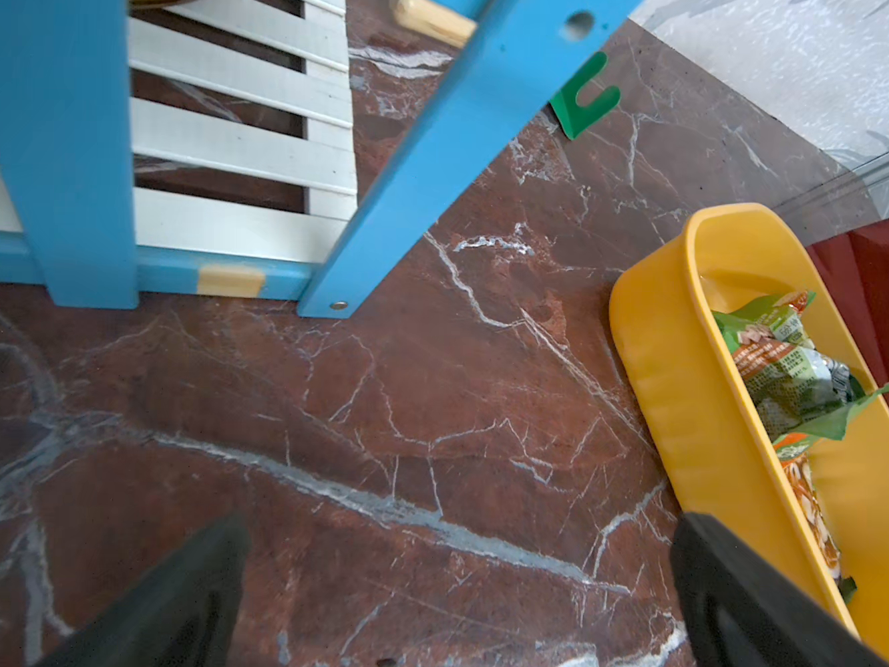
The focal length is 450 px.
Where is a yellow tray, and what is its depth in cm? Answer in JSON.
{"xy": [738, 257], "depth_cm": 31.8}
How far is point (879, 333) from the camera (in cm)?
39.1
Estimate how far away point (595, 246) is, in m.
0.293
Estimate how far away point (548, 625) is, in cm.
18.3
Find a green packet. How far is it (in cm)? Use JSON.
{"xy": [809, 396], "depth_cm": 25.6}
